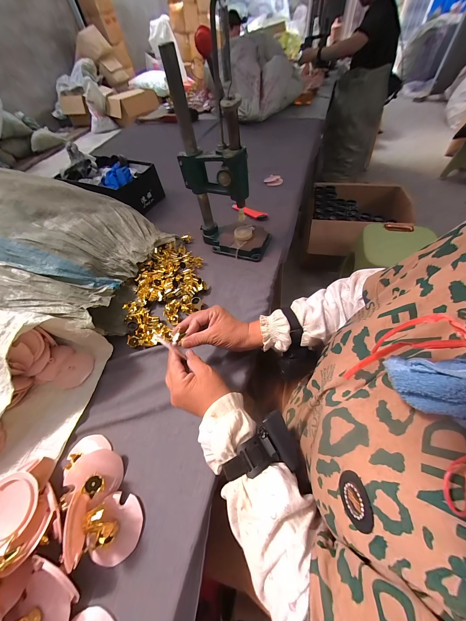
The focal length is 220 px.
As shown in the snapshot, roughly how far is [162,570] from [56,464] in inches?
9.36

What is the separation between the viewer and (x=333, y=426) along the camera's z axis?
228 mm

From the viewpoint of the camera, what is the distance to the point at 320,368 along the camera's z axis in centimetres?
31.7

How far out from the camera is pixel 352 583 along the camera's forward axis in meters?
0.17

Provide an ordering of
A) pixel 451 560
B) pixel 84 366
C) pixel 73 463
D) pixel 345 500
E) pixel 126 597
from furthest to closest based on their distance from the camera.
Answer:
pixel 84 366, pixel 73 463, pixel 126 597, pixel 345 500, pixel 451 560

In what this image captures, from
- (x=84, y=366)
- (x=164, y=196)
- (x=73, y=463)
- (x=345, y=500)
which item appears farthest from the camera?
(x=164, y=196)

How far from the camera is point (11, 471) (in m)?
0.36

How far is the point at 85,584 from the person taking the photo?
0.28 meters

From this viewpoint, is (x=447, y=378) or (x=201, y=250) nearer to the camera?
(x=447, y=378)

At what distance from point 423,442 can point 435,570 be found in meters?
0.07

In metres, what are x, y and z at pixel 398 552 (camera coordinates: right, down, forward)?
(0.110, 0.161, 0.144)

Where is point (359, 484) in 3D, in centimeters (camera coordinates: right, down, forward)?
(10.6, 14.6, 18.1)

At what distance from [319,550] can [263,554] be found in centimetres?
5.5

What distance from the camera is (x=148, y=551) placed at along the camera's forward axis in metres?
0.30

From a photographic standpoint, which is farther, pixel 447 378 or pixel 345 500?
pixel 345 500

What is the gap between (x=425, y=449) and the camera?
15.9 cm

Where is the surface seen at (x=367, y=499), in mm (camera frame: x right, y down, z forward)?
(108, 151, 173)

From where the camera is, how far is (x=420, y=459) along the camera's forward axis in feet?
0.52

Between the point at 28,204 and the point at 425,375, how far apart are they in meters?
0.84

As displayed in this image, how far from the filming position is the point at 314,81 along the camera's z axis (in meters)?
1.23

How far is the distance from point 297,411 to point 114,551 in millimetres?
327

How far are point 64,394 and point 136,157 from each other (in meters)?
1.76

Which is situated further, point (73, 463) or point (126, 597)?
point (73, 463)
